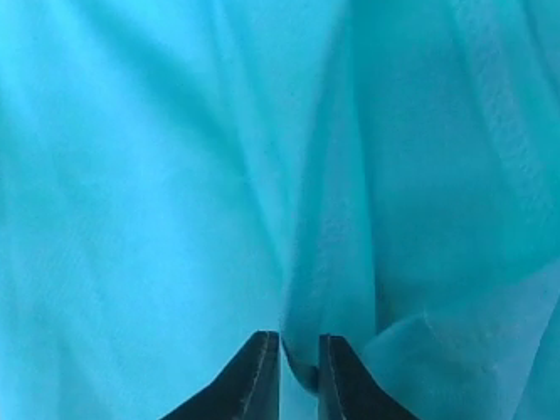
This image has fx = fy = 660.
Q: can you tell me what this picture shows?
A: it's a close-up of bright turquoise fabric with soft folds and seams, with two dark gripper fingertips at the bottom edge.
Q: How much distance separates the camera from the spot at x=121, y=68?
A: 17.4 cm.
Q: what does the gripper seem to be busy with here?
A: handling some fabric
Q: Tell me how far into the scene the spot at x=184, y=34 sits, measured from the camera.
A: 17.1 cm.
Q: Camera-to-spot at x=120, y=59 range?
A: 17.5 cm.
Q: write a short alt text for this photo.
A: dark gripper fingers at a fold in turquoise fabric.
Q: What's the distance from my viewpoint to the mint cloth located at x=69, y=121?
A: 18.0 cm.
